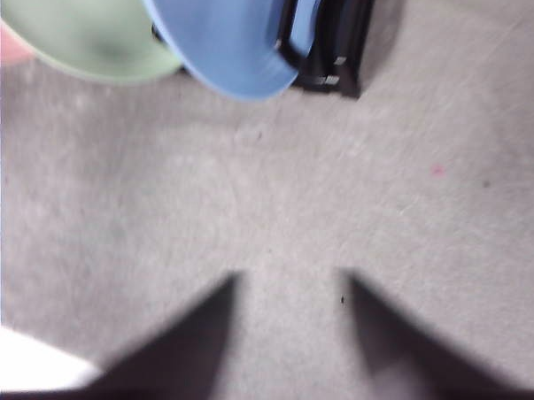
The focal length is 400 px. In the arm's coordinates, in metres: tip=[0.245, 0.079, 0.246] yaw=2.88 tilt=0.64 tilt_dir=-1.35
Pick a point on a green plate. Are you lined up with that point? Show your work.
Green plate: pixel (81, 28)
Where the gripper would land if it went straight down: (376, 269)
Gap right in the picture ≈ -0.229 m
Gap up in the picture ≈ 0.197 m
Picture right, in the arm's axes = (cos(yaw), sin(yaw)) = (cos(2.88), sin(2.88)) = (-0.966, 0.259)
Picture up, in the arm's axes = (-sin(yaw), cos(yaw)) = (-0.259, -0.966)
Move = gap right × picture right + gap up × picture up = -0.229 × (-0.966, 0.259) + 0.197 × (-0.259, -0.966) = (0.170, -0.250) m
Target = tip + move = (0.245, 0.079) + (0.170, -0.250) = (0.415, -0.171) m
Distance to move = √(0.170² + (-0.250)²) = 0.302 m
Lined up (within 0.02 m)? 0.302 ≥ 0.02, so no
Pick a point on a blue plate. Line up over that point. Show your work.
Blue plate: pixel (222, 28)
Where the gripper would land if it went straight down: (376, 269)
Gap right in the picture ≈ -0.083 m
Gap up in the picture ≈ 0.158 m
Picture right, in the arm's axes = (cos(yaw), sin(yaw)) = (cos(2.88), sin(2.88)) = (-0.966, 0.259)
Picture up, in the arm's axes = (-sin(yaw), cos(yaw)) = (-0.259, -0.966)
Move = gap right × picture right + gap up × picture up = -0.083 × (-0.966, 0.259) + 0.158 × (-0.259, -0.966) = (0.039, -0.174) m
Target = tip + move = (0.245, 0.079) + (0.039, -0.174) = (0.284, -0.095) m
Distance to move = √(0.039² + (-0.174)²) = 0.178 m
Lined up before the move (within 0.02 m)? 0.178 ≥ 0.02, so no
